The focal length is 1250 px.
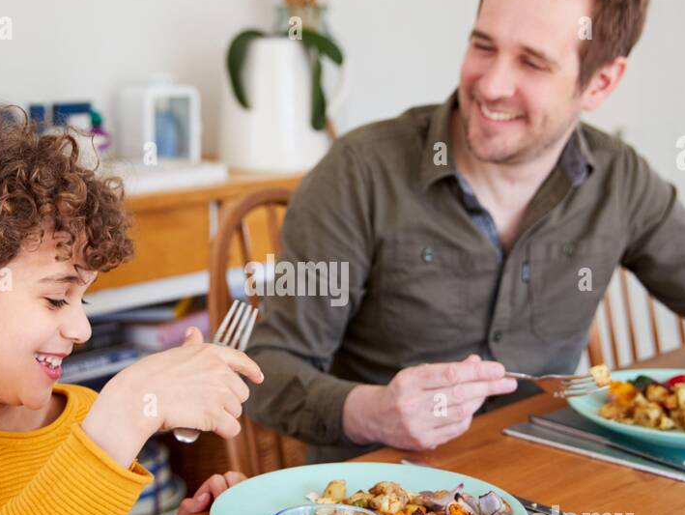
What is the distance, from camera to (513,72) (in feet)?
5.93

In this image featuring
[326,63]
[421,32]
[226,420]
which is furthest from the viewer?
[421,32]

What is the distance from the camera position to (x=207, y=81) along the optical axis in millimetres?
3285

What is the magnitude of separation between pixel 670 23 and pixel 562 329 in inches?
99.3

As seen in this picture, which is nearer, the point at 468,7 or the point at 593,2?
the point at 593,2

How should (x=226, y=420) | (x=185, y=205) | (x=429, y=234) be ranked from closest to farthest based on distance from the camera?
(x=226, y=420)
(x=429, y=234)
(x=185, y=205)

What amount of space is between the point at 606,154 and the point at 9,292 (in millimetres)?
1116

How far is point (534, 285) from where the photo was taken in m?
1.87

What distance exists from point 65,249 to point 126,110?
6.21 ft

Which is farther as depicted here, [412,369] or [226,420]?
[412,369]

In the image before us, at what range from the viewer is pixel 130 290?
2.59 meters

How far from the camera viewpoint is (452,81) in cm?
392

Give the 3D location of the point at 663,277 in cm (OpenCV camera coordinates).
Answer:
(51, 3, 200)

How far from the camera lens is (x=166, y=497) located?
2770mm

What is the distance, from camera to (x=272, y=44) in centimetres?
303

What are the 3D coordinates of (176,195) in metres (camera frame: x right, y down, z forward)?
(-0.35, -0.13, 2.60)

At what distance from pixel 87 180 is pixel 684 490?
27.2 inches

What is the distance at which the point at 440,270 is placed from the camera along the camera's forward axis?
1828mm

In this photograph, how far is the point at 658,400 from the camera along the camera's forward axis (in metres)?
1.47

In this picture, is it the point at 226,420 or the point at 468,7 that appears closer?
the point at 226,420

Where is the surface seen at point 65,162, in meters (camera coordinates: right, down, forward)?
(-0.27, -0.09, 1.19)

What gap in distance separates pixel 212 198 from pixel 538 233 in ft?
3.35

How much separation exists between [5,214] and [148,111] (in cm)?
181
